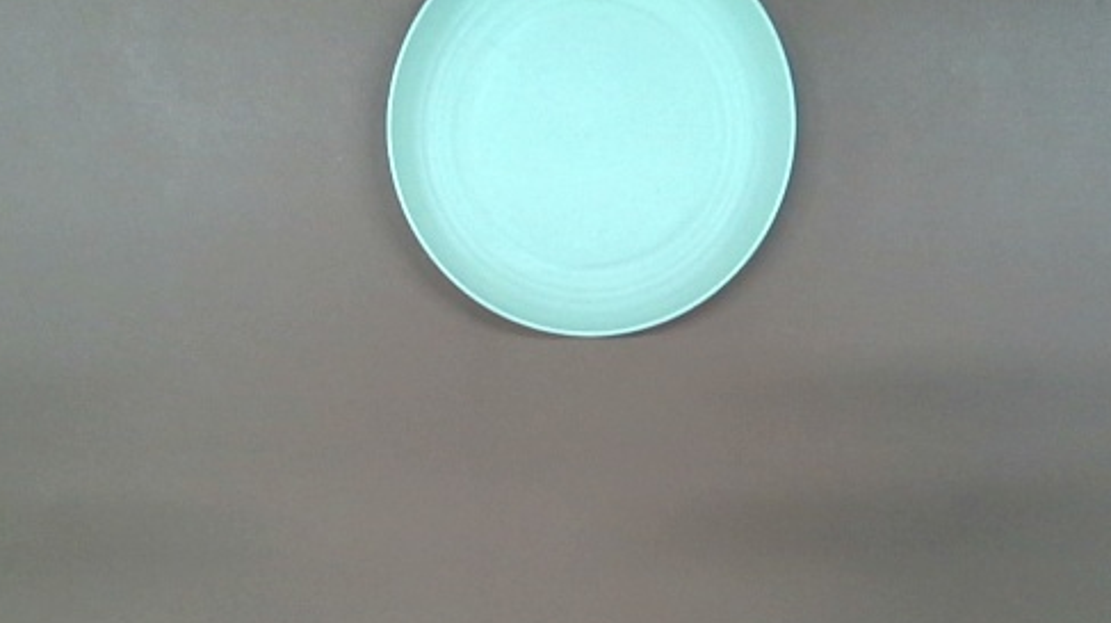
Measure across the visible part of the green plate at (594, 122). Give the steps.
True size ~ 22.8 cm
Opposite edges: (386, 124), (795, 124)
Apparent size = 795 - 386 = 409 px
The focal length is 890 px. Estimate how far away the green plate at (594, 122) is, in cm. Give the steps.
Depth = focal length * true size / apparent size = 890 * 22.8 / 409 = 49.6 cm
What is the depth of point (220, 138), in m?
0.515
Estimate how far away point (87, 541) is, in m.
0.573
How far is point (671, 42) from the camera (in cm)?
49.4
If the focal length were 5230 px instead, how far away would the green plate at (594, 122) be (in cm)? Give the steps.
Depth = focal length * true size / apparent size = 5230 * 22.8 / 409 = 291.6 cm
